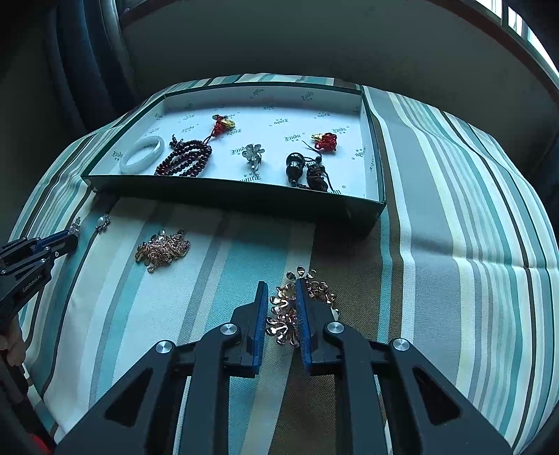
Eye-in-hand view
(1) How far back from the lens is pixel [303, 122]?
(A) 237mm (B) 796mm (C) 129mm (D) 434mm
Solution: A
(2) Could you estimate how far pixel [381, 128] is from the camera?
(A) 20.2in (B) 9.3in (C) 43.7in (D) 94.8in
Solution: B
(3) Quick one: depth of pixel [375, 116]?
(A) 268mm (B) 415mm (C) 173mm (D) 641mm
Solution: A
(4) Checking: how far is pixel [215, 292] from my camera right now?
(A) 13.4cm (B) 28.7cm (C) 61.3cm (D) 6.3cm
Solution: A
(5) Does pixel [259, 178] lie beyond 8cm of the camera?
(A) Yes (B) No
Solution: A
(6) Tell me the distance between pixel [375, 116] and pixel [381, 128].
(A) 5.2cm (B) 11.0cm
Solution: A
